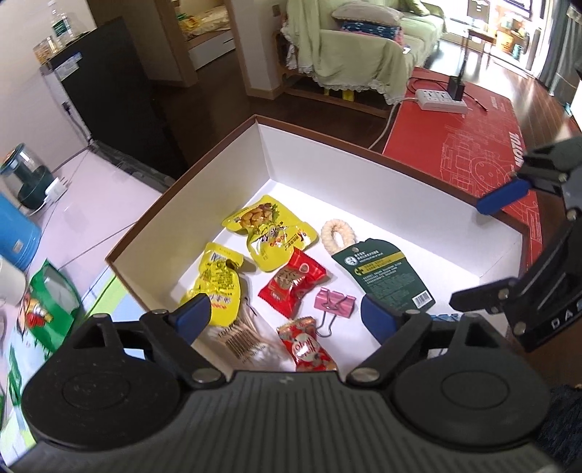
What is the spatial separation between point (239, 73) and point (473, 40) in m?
3.30

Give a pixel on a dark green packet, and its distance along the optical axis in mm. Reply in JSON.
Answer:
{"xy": [385, 273], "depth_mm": 284}

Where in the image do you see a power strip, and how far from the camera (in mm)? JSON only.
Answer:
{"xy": [441, 99], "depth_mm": 603}

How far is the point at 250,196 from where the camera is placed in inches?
15.24

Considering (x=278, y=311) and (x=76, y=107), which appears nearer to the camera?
(x=278, y=311)

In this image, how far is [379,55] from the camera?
127.1 cm

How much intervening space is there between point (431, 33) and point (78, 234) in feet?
10.25

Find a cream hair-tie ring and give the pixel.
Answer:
[336,237]

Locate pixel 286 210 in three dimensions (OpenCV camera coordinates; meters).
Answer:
(-0.001, -0.029, 0.358)

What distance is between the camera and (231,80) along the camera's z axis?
2.25 metres

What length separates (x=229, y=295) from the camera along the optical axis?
0.959 feet

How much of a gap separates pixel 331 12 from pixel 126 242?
1.92 m

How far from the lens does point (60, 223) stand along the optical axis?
1.445 feet

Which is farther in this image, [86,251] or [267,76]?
[267,76]

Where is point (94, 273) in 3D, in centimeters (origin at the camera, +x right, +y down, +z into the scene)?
(-31.2, 6.7, 35.6)

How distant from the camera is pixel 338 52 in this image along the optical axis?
4.577 feet

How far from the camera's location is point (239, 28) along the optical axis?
4.927 feet

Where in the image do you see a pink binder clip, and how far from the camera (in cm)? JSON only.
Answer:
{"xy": [335, 307], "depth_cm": 28.2}

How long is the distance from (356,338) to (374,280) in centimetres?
6.6

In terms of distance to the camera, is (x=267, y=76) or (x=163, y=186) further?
(x=267, y=76)

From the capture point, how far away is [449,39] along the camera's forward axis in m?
2.68
